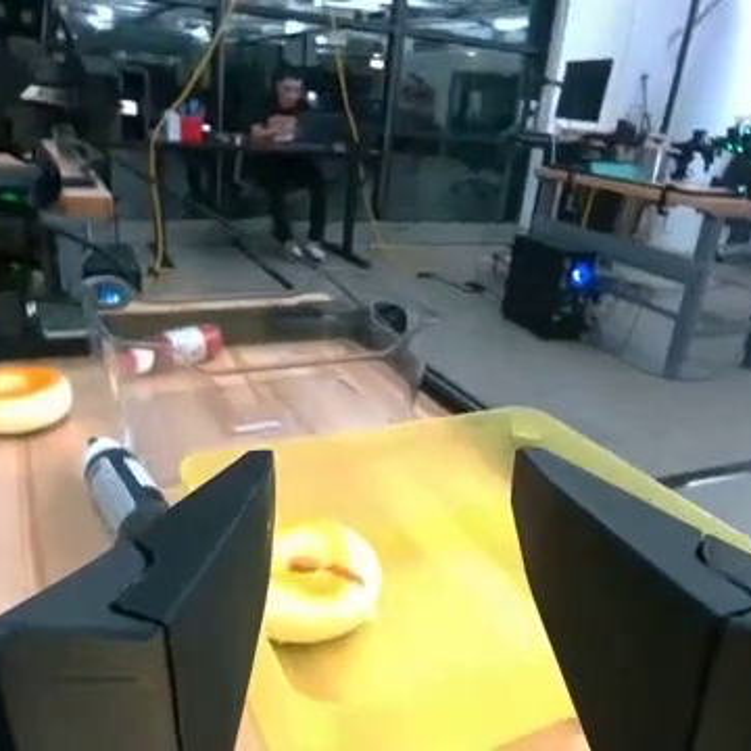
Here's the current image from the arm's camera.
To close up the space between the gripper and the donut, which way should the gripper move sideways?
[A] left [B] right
A
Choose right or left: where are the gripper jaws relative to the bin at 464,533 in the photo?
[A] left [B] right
A
